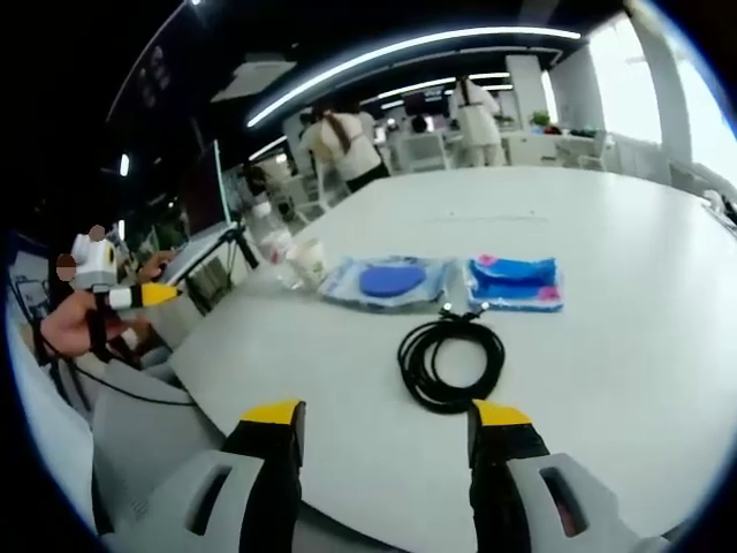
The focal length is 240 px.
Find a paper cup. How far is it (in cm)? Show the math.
Position in the image: (305, 256)
Edge pixels: (297, 272), (324, 253)
Size in the image = sqrt((324 - 297)^2 + (272 - 253)^2) = 33 px
Physical size ≈ 5.7 cm
Distance = focal length * physical size / size in the image = 240 * 5.7 / 33 = 41.5 cm
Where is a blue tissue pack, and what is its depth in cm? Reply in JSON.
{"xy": [510, 285], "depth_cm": 28.8}
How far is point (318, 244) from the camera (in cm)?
39.8
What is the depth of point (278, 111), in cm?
357.6
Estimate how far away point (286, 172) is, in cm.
324.3
